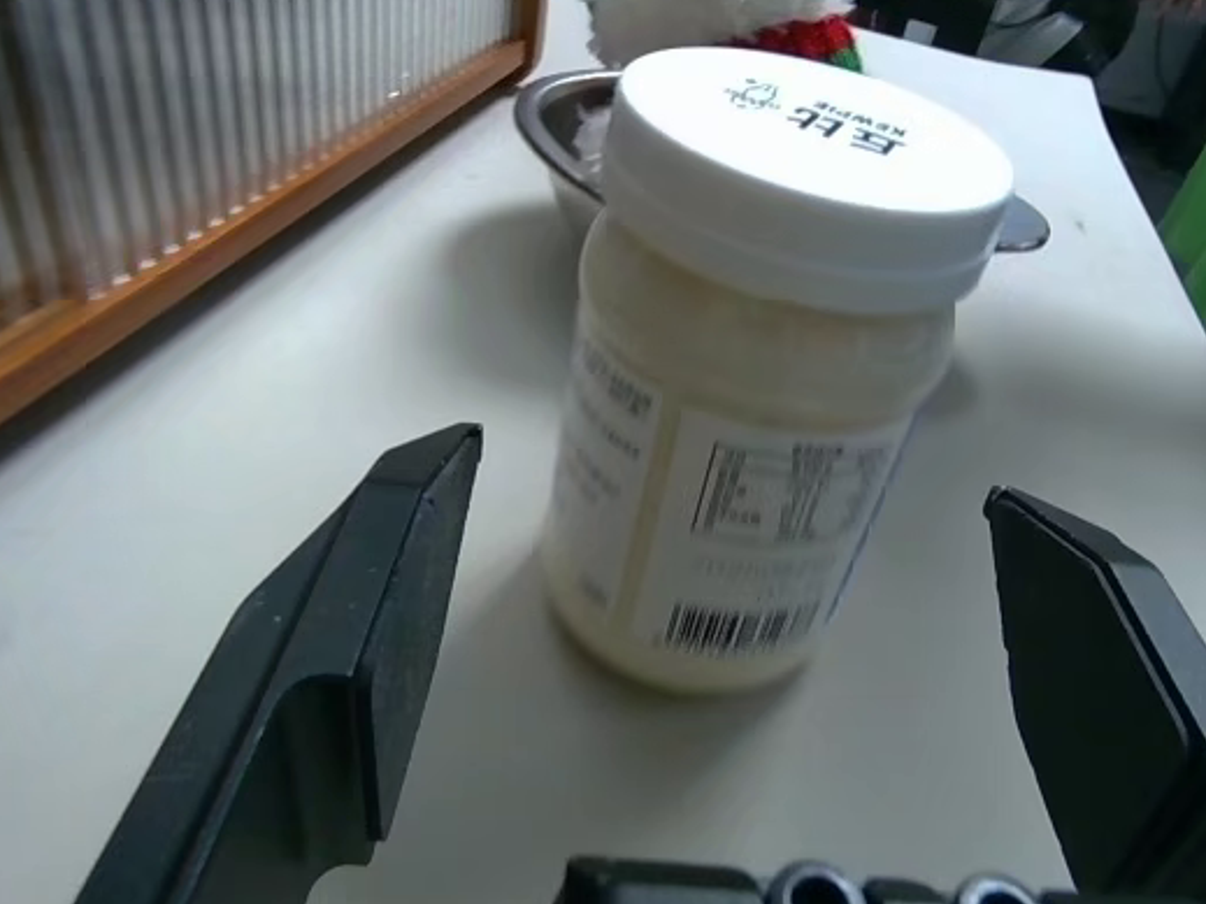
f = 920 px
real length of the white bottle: 115 mm.
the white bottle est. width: 55 mm.
